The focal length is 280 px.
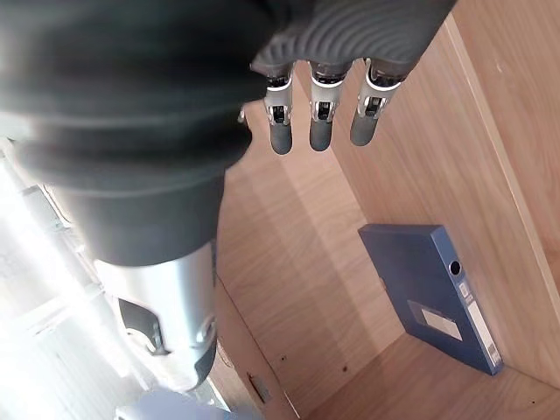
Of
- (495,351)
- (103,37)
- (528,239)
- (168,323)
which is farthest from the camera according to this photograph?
(495,351)

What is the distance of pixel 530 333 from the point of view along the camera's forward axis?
30.5 centimetres

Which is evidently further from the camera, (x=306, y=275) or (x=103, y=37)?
(x=306, y=275)

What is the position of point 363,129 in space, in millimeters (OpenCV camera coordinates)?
(60, -58, 171)

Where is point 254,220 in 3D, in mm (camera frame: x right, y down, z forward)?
(-20, -4, 441)

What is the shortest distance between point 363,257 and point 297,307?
0.148 metres

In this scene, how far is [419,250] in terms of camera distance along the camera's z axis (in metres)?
0.371

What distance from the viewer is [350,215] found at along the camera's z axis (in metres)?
0.480

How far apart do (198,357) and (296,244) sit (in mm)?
381

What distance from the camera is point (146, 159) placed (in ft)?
0.166

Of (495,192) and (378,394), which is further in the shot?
(378,394)

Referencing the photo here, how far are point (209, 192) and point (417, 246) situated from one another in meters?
0.375

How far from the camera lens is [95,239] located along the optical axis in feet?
0.199

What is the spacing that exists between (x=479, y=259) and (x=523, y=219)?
77mm

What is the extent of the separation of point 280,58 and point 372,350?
0.543 metres

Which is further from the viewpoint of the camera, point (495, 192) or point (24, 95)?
point (495, 192)

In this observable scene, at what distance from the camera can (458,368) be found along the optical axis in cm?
40.0

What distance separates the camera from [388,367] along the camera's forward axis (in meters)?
0.471

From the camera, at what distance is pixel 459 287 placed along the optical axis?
34.5 centimetres

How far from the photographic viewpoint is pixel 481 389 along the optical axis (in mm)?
354

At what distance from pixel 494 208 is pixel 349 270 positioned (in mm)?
250

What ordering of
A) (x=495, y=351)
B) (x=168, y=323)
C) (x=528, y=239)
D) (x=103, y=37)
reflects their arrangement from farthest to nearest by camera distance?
(x=495, y=351) > (x=528, y=239) > (x=168, y=323) > (x=103, y=37)

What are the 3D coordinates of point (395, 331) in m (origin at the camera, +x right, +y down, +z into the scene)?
(0.238, 0.200, 0.515)
